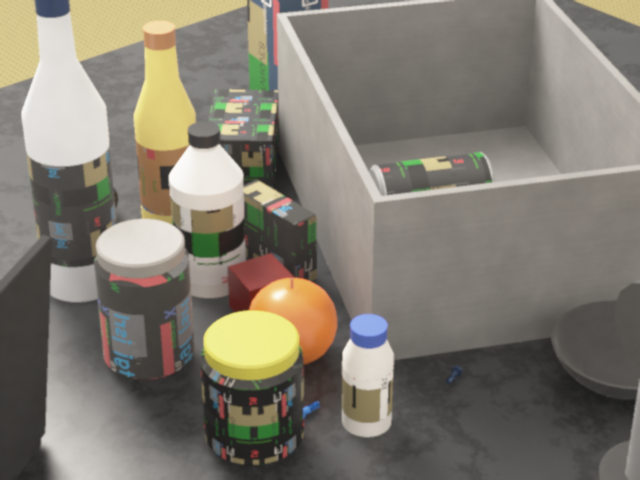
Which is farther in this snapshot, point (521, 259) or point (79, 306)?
point (79, 306)

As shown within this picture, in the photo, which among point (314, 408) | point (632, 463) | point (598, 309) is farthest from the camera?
point (598, 309)

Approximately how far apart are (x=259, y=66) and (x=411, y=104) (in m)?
0.18

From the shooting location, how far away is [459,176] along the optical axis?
142.9cm

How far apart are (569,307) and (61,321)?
473mm

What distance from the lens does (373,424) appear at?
1.18m

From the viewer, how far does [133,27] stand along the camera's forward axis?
368.7cm

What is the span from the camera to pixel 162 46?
1.32 metres

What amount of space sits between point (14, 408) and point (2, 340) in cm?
8.6

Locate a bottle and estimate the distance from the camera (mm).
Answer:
(367,378), 1150 mm

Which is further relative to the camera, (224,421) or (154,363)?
(154,363)

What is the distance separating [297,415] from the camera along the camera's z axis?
1146 mm

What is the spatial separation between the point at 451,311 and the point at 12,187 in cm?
54.2

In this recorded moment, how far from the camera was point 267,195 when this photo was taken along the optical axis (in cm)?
137.1

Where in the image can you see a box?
[249, 131]

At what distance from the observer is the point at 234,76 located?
176.0 cm

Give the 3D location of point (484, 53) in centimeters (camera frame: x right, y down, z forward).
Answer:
(18.5, -21.0, 157.9)

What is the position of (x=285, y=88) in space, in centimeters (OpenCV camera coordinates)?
(-3.7, -16.3, 150.9)

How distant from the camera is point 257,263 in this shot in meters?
1.32
